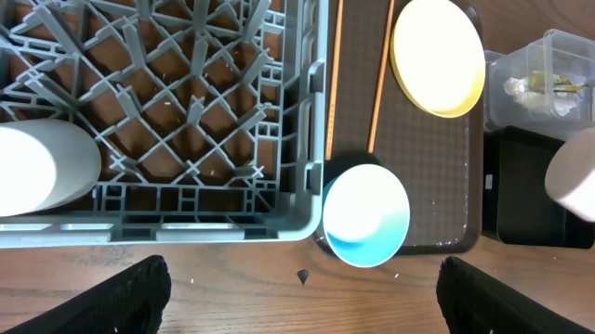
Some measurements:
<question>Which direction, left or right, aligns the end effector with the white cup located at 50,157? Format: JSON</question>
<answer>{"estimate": "left"}</answer>
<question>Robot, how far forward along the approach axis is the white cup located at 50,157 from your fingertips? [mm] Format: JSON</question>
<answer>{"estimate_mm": 108}</answer>
